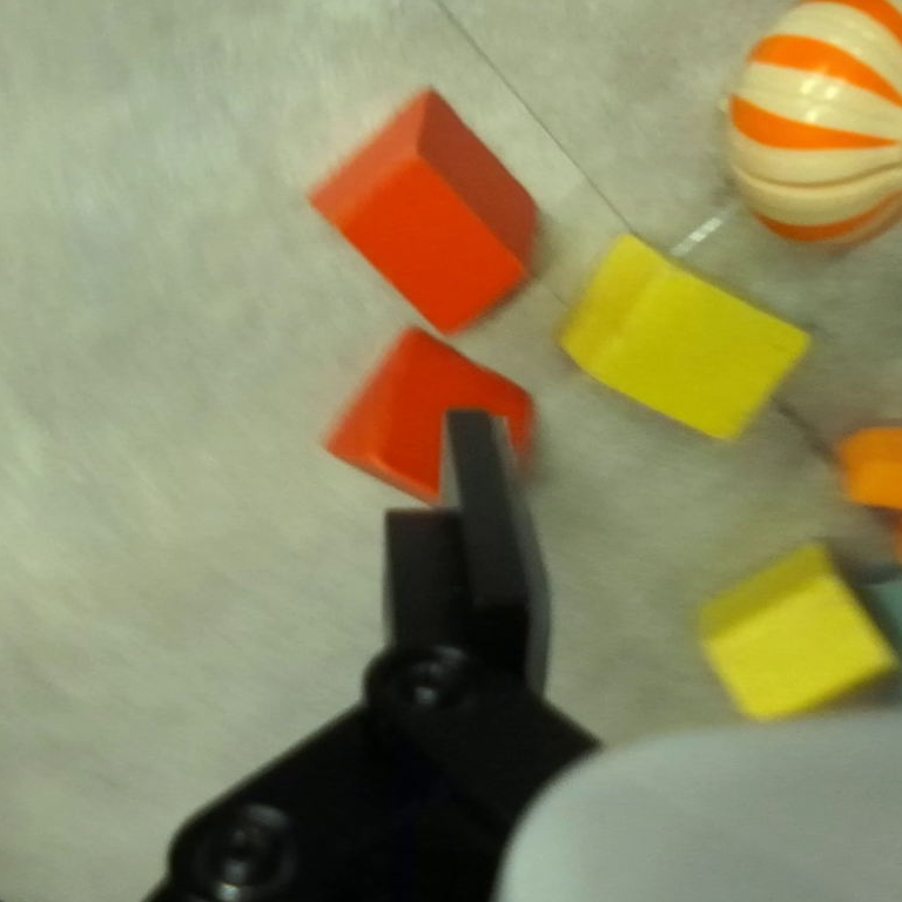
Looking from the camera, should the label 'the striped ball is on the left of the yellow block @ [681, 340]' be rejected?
yes
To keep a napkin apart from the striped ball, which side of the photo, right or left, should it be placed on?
left
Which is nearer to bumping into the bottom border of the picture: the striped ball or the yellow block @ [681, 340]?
the yellow block
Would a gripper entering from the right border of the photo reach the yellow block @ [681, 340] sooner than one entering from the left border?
yes
